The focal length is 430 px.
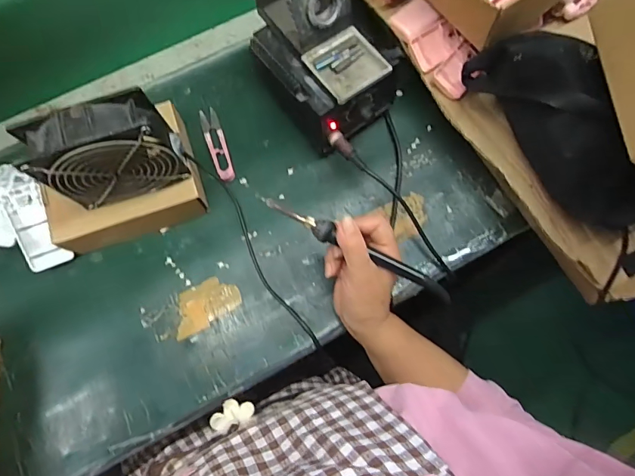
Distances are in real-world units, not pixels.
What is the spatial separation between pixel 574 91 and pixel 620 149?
7.8 cm

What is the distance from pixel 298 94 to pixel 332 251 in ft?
0.59

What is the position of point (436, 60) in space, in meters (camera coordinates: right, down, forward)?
(0.155, -0.231, 0.559)

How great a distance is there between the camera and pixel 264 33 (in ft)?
1.61

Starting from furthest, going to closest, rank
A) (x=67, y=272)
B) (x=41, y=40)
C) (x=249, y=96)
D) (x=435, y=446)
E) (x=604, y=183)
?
(x=41, y=40) > (x=249, y=96) > (x=67, y=272) > (x=604, y=183) > (x=435, y=446)

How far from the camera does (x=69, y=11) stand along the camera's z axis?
64.8 cm

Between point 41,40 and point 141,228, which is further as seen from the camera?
point 41,40

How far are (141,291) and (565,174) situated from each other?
50.0cm

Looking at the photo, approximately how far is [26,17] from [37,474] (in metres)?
0.61

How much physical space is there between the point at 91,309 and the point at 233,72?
34.3 centimetres

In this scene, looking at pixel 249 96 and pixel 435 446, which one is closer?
pixel 435 446

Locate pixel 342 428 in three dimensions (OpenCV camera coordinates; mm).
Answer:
(19, 146, 329)

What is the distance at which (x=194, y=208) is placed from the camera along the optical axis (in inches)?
20.20

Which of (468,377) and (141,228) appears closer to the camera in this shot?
(468,377)

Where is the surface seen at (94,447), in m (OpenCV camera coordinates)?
(-0.237, 0.222, 0.456)

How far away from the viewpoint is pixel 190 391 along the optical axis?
47.1 centimetres

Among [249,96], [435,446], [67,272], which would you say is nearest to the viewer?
[435,446]

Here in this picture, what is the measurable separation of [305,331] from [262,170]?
8.14 inches

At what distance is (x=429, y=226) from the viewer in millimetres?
515

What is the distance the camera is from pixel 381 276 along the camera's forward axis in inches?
16.70

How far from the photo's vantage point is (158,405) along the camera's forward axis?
1.538 feet

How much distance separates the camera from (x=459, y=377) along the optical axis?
0.45 metres

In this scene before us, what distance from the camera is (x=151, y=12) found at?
0.67 m
